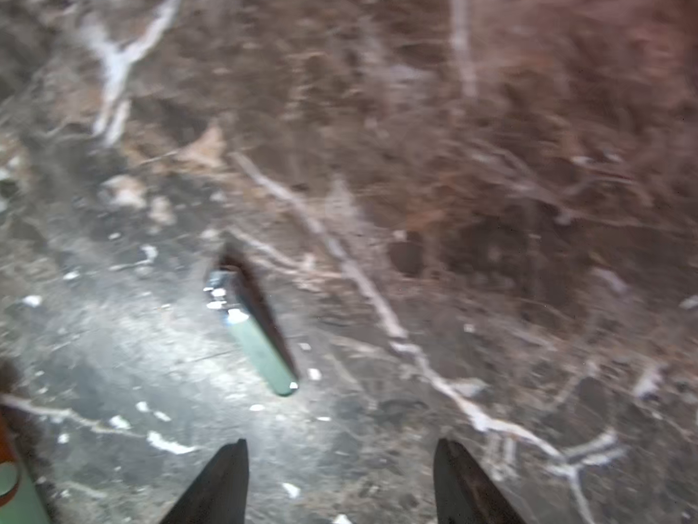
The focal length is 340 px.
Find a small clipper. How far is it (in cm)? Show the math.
Pixel: (234, 299)
Edges: (211, 271), (295, 390)
Span in the image = √((295 - 211)² + (390 - 271)²) = 146 px
True span ≈ 5.7 cm
Depth = focal length · true span / span in the image = 340 · 5.7 / 146 = 13.3 cm
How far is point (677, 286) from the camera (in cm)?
13.8
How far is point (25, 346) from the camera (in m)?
0.145
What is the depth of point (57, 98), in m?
0.126
